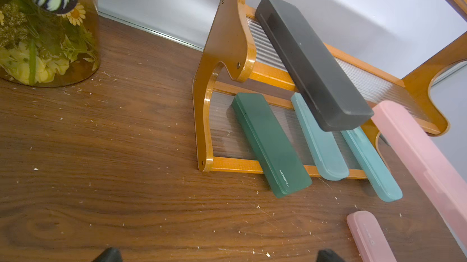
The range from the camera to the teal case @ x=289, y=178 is 0.302 meters.
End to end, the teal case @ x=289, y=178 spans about 0.192 meters.
